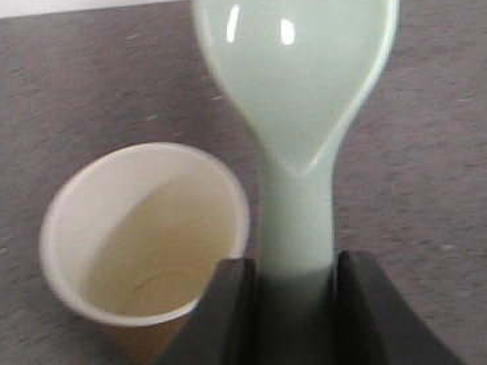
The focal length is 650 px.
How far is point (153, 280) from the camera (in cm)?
40.4
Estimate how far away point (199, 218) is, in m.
0.35
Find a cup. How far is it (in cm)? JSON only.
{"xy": [139, 228], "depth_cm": 36.2}
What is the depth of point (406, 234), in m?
0.43
